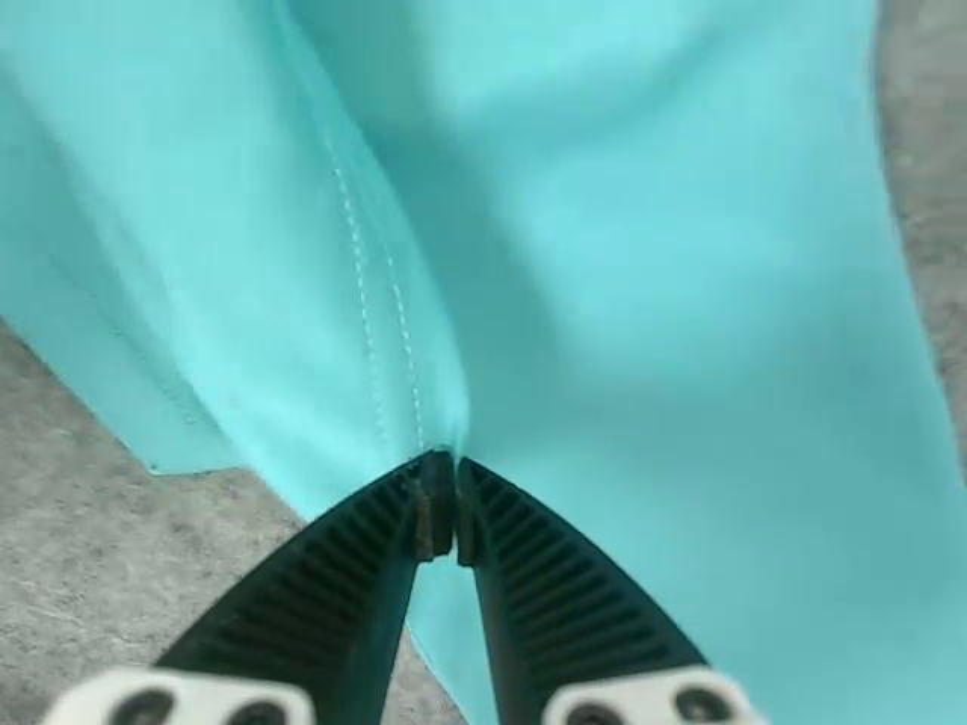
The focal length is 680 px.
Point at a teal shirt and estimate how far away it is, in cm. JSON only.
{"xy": [650, 243], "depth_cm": 14.5}
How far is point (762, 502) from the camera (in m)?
0.166
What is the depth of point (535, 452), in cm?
16.1
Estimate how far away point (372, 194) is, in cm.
14.2
